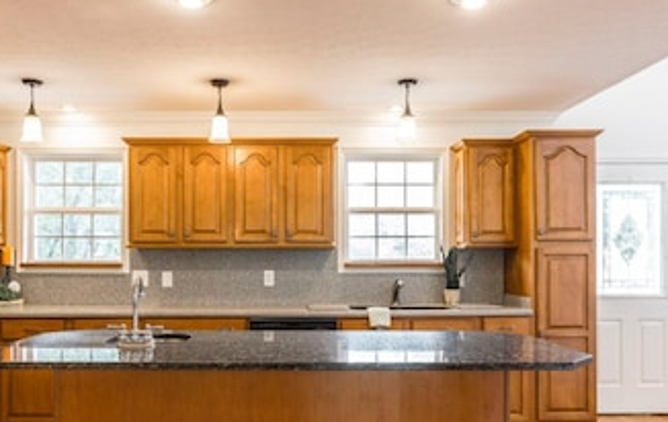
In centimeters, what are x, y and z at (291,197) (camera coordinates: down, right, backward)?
(-9, -34, -490)

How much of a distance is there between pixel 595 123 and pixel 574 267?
4.84 ft

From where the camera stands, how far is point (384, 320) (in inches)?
175

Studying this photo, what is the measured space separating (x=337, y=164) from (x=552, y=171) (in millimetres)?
1638

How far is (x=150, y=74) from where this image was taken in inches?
160

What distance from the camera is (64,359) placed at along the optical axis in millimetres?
2239

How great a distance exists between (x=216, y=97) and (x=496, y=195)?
2.27 metres

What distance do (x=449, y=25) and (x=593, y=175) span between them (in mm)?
2054

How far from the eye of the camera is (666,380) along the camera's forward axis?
5.48m

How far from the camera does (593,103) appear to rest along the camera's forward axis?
5649 millimetres

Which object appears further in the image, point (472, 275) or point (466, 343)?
point (472, 275)

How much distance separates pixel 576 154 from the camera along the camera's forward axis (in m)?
4.83

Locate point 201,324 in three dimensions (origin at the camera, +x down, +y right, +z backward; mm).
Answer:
(829, -966, -4487)

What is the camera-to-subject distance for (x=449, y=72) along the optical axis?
4.21 m

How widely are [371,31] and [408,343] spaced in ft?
5.35

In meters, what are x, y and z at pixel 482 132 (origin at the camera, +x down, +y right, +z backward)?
(-0.63, 1.20, -5.42)

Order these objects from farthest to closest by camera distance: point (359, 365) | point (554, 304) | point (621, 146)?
1. point (621, 146)
2. point (554, 304)
3. point (359, 365)

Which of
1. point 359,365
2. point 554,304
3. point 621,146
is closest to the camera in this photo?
point 359,365

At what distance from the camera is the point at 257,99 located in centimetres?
476

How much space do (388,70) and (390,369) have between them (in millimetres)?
2334

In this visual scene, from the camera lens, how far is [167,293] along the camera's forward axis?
5095 millimetres

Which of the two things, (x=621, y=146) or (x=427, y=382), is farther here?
(x=621, y=146)

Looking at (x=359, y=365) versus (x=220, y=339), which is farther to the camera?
(x=220, y=339)
